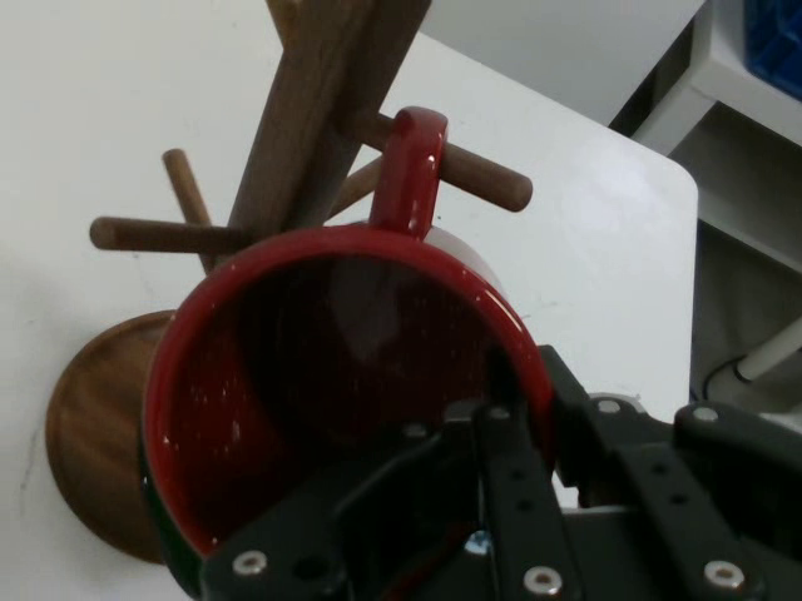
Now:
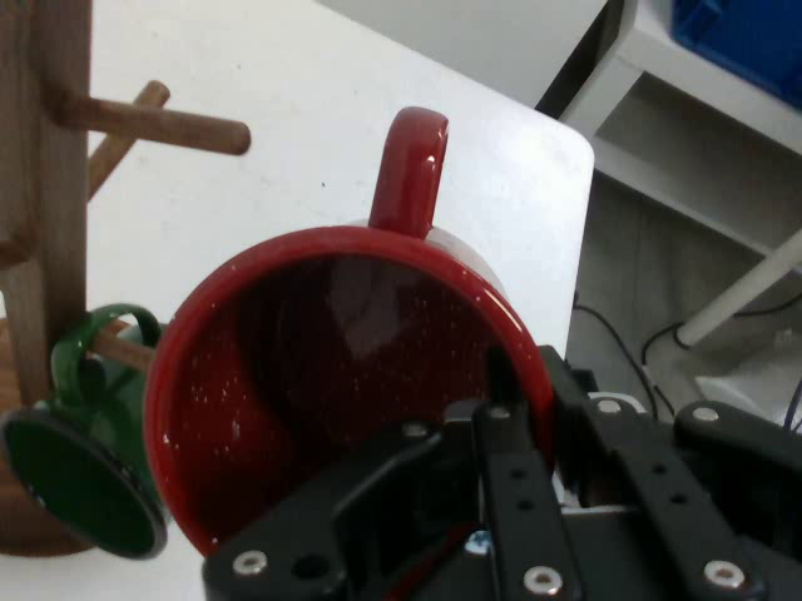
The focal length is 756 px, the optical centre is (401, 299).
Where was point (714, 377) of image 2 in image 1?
[777, 413]
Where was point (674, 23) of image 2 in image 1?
[749, 53]
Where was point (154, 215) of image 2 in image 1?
hidden
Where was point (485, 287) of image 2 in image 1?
moved
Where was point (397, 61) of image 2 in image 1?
[498, 91]
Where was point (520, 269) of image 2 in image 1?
[635, 306]
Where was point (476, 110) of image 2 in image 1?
[578, 141]
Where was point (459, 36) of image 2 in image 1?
[529, 65]
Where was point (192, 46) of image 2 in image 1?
hidden
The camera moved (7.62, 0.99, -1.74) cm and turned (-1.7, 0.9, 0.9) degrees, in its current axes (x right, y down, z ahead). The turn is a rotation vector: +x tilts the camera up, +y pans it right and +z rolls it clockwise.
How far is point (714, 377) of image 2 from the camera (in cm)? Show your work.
Match in image 1: (777, 413)
Lens distortion: small
With the camera's turn undone = (777, 413) rotated by (1.7, -0.9, -0.9) degrees = (762, 384)
Parallax in x = 762 - 714 = 48 px
Pixels from centre = 762 - 401 = 361 px
Depth = (focal length * move right - pixels from centre * move ahead) / parallax = (756 * 7.62 - 361 * (-1.74)) / 48 = (5760.72 - (-628.14)) / 48 = 6388.86 / 48 = 133.1 cm
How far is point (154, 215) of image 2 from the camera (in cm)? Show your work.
Match in image 1: hidden, so can't triangulate
Estimated depth ≈ 51.7 cm
